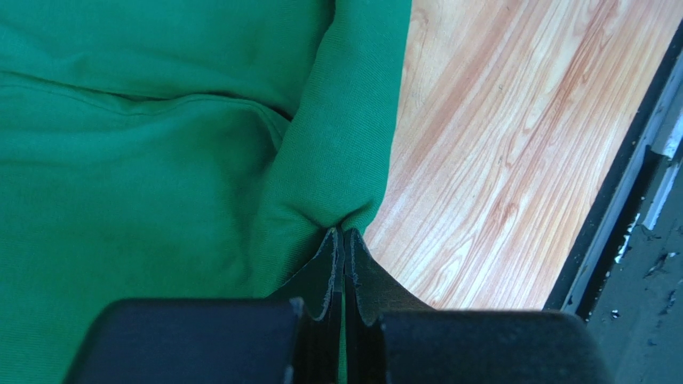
1. Check whether the distance from the camera to point (265, 166) is below 2 inches. (yes/no)
no
2. Estimate how far from the lens point (278, 217) is. Measure in inches. Roughly is fine. Just the number.
5
3. Please estimate how far point (265, 166) lies from point (565, 114). Measure in inches. Roughly is fine. Just the number.
7
4. Can you tell how much farther the camera is from point (548, 222) than from point (60, 288) in inches? Roughly is fine. Just the number.
3
5. How far away from the viewer does point (20, 36) sit in inches? Roughly is fine. Just the number.
5
6. What's the range from the camera to point (308, 91) in inches? Roughly is fine. Just the number.
6
7. distance from camera to point (565, 114) in inches? Roughly is fine. Just the number.
9
